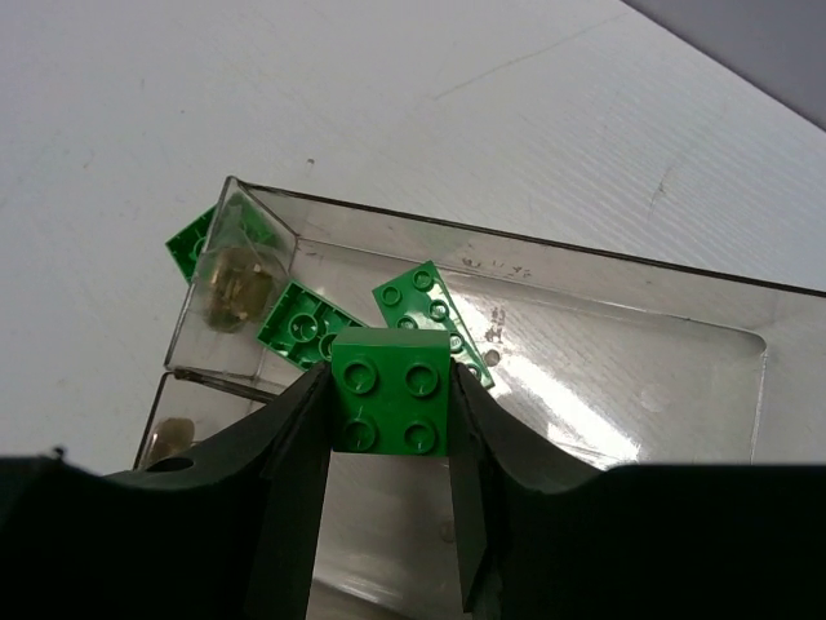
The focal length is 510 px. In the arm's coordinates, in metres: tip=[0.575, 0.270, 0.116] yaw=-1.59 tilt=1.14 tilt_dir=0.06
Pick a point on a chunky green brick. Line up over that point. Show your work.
Chunky green brick: pixel (391, 373)
Where the gripper would land: (392, 373)
Gap right in the picture ≈ 0.004 m
Gap up in the picture ≈ -0.002 m
Picture right, in the arm's axes = (cos(yaw), sin(yaw)) = (cos(-1.59), sin(-1.59)) = (-0.019, -1.000)
Picture up, in the arm's axes = (-sin(yaw), cos(yaw)) = (1.000, -0.019)
Move = gap right · picture right + gap up · picture up = 0.004 · (-0.019, -1.000) + (-0.002) · (1.000, -0.019) = (-0.002, -0.004) m
New position = tip + move = (0.575, 0.270) + (-0.002, -0.004) = (0.573, 0.266) m
Length of the move = √((-0.002)² + (-0.004)²) = 0.004 m
Lined up before moving (within 0.02 m)? 0.004 < 0.02, so yes
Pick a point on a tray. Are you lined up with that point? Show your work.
Tray: pixel (629, 358)
Where the gripper would land: (392, 373)
Gap right in the picture ≈ 0.088 m
Gap up in the picture ≈ 0.018 m
Picture right, in the arm's axes = (cos(yaw), sin(yaw)) = (cos(-1.59), sin(-1.59)) = (-0.019, -1.000)
Picture up, in the arm's axes = (-sin(yaw), cos(yaw)) = (1.000, -0.019)
Move = gap right · picture right + gap up · picture up = 0.088 · (-0.019, -1.000) + 0.018 · (1.000, -0.019) = (0.016, -0.088) m
New position = tip + move = (0.575, 0.270) + (0.016, -0.088) = (0.591, 0.182) m
Length of the move = √(0.016² + (-0.088)²) = 0.089 m
Lined up (within 0.02 m)? 0.089 ≥ 0.02, so no
